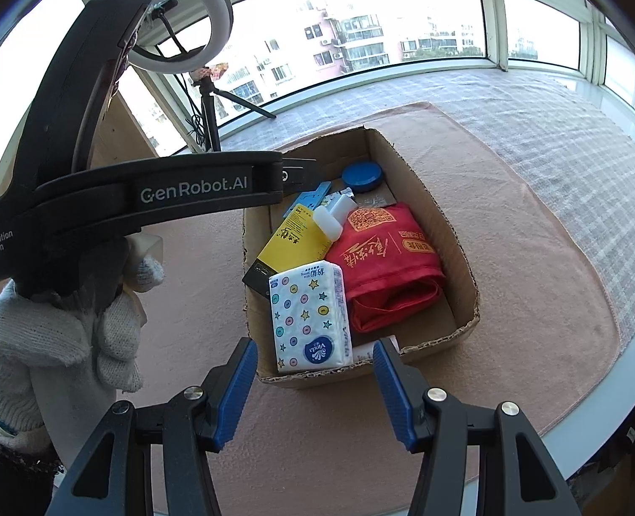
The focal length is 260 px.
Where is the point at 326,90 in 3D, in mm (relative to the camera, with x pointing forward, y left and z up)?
(528, -24, 400)

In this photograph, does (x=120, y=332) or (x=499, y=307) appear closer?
(x=120, y=332)

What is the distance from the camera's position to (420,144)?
0.34 meters

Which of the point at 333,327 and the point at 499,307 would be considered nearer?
the point at 333,327

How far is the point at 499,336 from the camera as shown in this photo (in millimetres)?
182

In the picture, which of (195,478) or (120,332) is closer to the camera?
(195,478)

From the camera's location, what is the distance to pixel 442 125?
1.176 feet

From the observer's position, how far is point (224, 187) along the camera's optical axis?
0.08 metres

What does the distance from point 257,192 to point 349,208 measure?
18.3 cm

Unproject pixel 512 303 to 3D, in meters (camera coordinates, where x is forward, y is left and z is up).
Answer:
(0.192, -0.184, -0.039)

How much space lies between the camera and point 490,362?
0.17m

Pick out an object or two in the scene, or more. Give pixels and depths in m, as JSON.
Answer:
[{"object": "white bottle", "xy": [328, 220], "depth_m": 0.240}, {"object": "peach-coloured mat", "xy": [502, 278], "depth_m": 0.208}, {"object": "star-printed tissue pack", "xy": [308, 317], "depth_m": 0.172}, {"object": "yellow box", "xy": [301, 237], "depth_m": 0.237}, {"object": "open cardboard box", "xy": [430, 202], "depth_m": 0.206}, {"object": "folded red bag", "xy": [387, 261], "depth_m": 0.197}]

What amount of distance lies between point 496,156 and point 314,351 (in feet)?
1.19

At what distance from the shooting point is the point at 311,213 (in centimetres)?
24.7

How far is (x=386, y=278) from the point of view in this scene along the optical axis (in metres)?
0.19

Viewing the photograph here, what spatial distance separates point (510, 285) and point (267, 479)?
0.29 m

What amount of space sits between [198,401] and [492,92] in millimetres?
700

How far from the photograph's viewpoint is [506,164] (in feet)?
0.92
